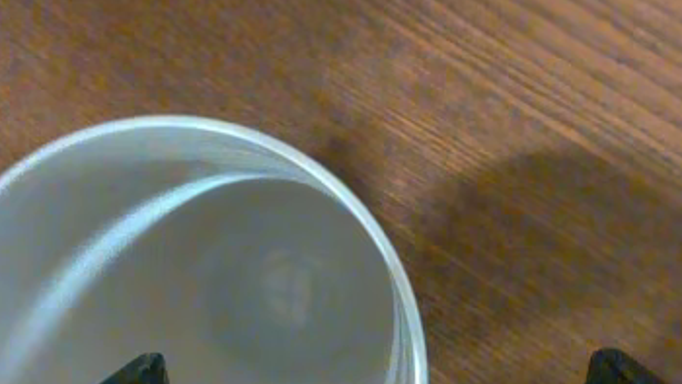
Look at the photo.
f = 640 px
How far is the mint cup @ (172,324) from where the picture was taken? Tell me briefly.
Answer:
17.3 centimetres from the camera.
Find out if the point at (587,141) is farther than 10 centimetres from the camera
Answer:
yes
please estimate depth for the point at (162,254)
Tell me briefly.
Answer:
That's 16.8 centimetres.
Report the depth value at the point at (645,260). Tell me briefly.
Answer:
16.1 centimetres.
Need depth of the point at (497,225) from the camera. Tell me briefly.
Answer:
About 16.8 centimetres from the camera.
How far is the point at (345,258) from me, looking through this camera? Tell me briefly.
Answer:
Estimated at 17.2 centimetres.
